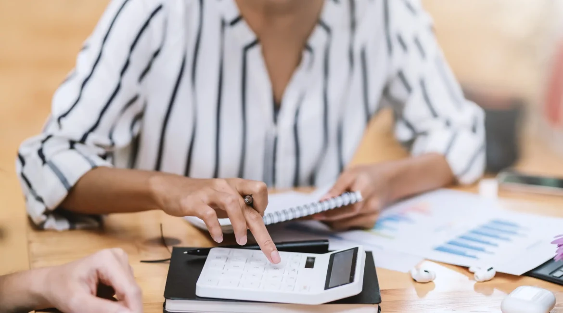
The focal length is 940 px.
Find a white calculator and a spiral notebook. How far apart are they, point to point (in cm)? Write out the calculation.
White calculator: pixel (281, 276), depth ≈ 89.6 cm
Spiral notebook: pixel (291, 207), depth ≈ 111.3 cm
Difference in the image plane ≈ 5.6 cm
Depth difference = 111.3 − 89.6 = 21.7 cm
Total distance = √(difference in the image plane² + depth difference²) = √(5.6² + 21.7²) = 22.4 cm
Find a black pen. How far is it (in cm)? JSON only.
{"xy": [280, 247], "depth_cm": 96.5}
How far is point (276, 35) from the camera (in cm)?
130.8
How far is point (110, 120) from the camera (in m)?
1.161
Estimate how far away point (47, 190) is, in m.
1.097
